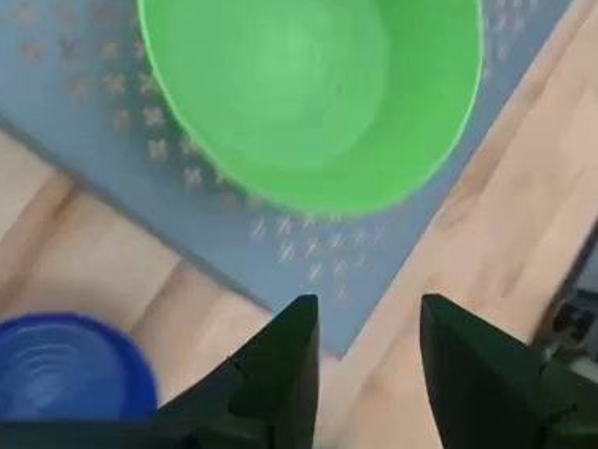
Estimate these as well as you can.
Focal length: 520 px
Question: Range to pixel (442,324)?
A: 88 mm
B: 29 mm
C: 50 mm
D: 16 mm
Answer: A

Question: I want to know how far pixel (46,144) is from the camera.
A: 584 mm
B: 388 mm
C: 257 mm
D: 171 mm
Answer: D

Question: does pixel (412,392) sit further than 700 mm away from the lens
A: Yes
B: No
Answer: B

